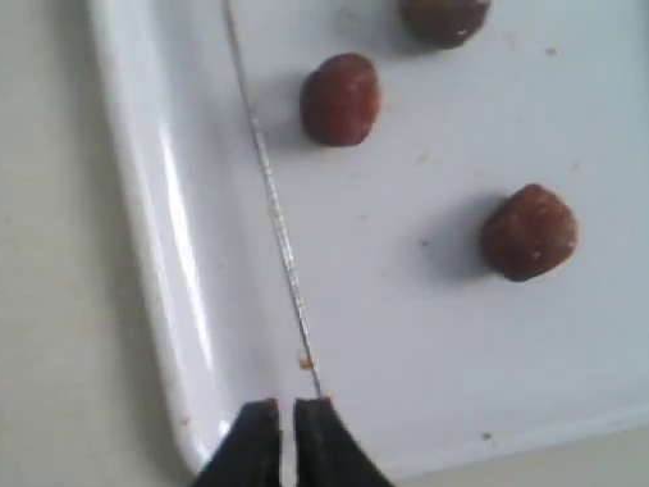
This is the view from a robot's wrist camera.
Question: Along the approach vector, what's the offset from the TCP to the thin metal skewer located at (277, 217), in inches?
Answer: 4.1

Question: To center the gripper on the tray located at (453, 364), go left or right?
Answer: right

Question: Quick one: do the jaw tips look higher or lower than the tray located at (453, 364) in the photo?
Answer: lower

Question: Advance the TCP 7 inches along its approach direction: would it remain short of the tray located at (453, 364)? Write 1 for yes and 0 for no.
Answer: 0

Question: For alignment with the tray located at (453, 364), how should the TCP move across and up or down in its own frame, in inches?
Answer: right 2.3; down 1.2

